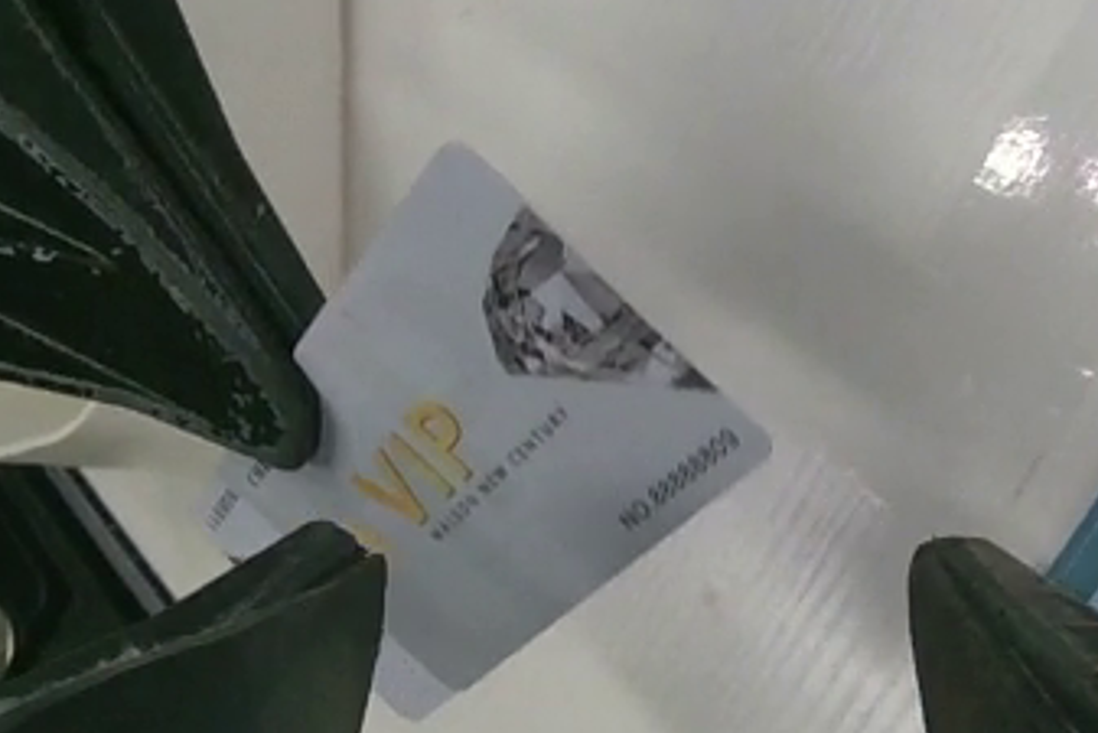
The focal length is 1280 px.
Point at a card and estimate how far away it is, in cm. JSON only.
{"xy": [522, 434], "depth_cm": 17.0}
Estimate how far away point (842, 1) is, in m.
0.308
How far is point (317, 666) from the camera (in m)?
0.120
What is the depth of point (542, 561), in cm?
17.9
